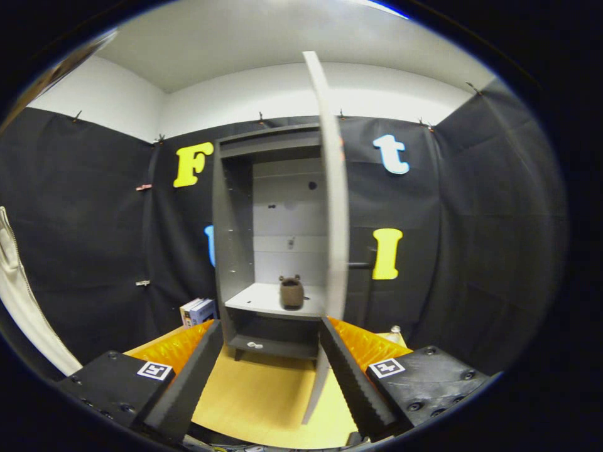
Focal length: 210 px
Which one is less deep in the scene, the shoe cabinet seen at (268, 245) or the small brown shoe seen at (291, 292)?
The small brown shoe
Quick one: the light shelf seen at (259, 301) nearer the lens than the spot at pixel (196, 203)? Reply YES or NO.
YES
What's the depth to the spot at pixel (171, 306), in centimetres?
103.7 cm
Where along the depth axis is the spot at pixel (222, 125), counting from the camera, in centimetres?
114.9 cm
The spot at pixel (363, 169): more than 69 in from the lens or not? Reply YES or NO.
NO
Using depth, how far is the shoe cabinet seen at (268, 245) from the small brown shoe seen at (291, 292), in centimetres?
34.1 cm
